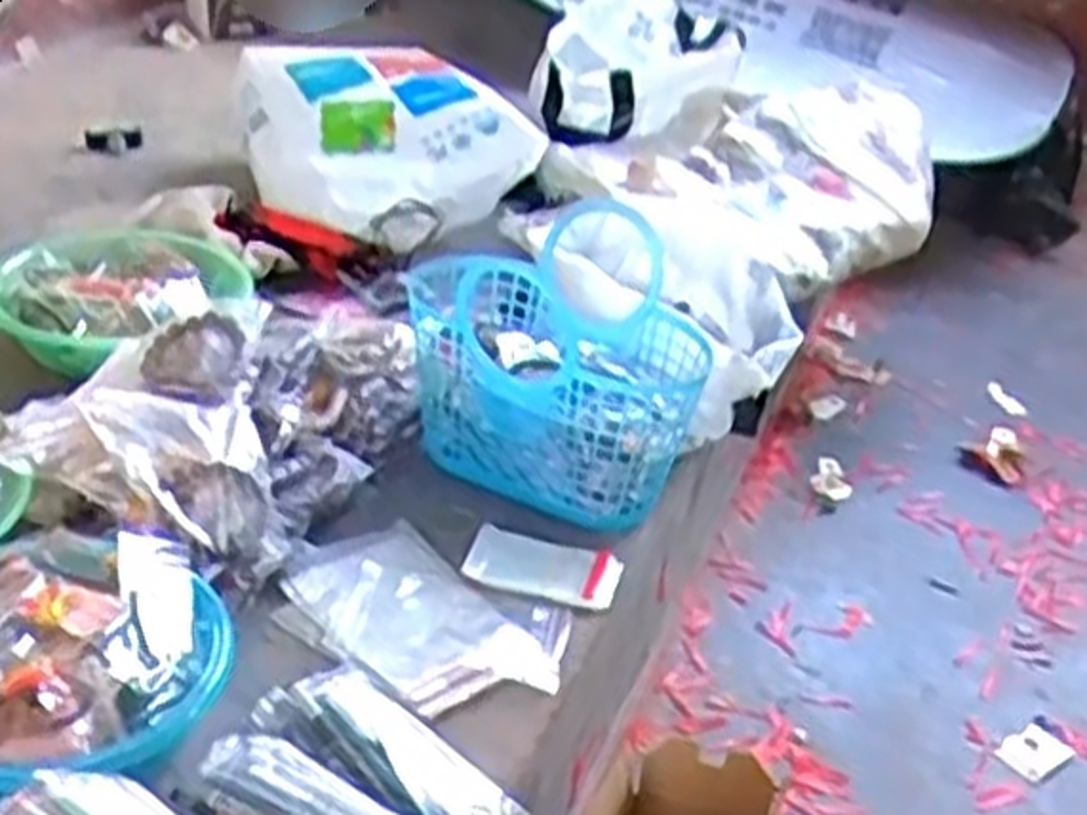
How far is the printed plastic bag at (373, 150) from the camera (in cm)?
164.6
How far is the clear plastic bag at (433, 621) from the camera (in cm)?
103.0
